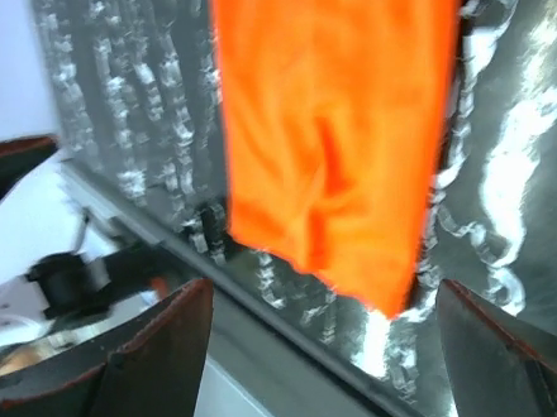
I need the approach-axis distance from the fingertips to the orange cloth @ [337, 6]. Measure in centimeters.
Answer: 19.1 cm
